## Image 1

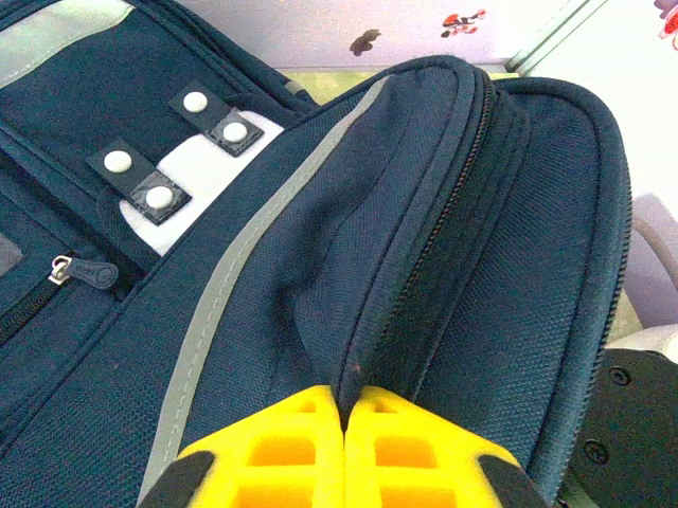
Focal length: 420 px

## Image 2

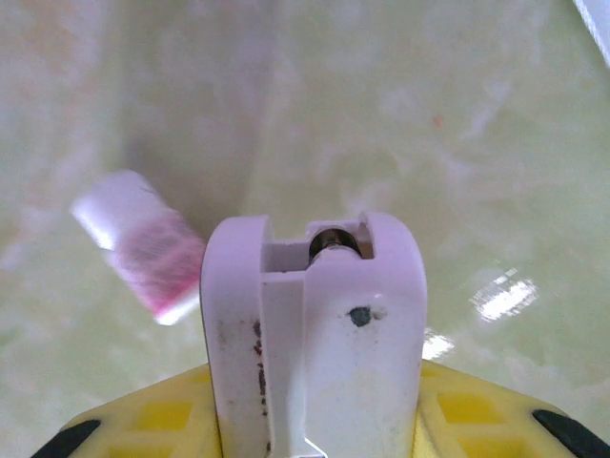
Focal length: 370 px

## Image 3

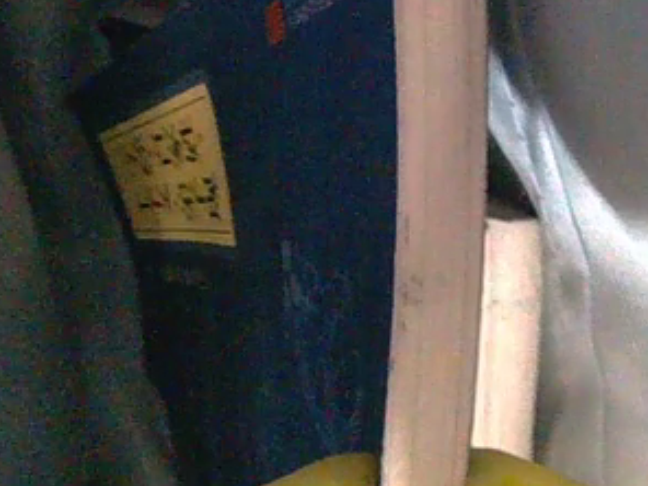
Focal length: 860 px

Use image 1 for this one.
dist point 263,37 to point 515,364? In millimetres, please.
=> 437mm
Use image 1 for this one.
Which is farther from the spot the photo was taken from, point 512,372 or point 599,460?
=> point 599,460
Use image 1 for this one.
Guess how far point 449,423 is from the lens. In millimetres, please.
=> 72mm
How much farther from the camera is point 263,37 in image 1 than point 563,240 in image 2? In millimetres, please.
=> 304mm
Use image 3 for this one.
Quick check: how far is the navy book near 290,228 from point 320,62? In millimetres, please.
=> 26mm
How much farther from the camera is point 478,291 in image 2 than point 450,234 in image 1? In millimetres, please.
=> 32mm
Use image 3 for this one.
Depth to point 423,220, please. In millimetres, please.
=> 78mm
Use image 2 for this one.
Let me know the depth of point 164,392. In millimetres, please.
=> 74mm
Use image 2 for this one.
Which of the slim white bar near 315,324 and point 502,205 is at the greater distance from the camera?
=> point 502,205
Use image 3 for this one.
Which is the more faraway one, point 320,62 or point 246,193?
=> point 246,193
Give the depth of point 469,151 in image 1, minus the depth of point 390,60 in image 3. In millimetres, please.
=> 26mm
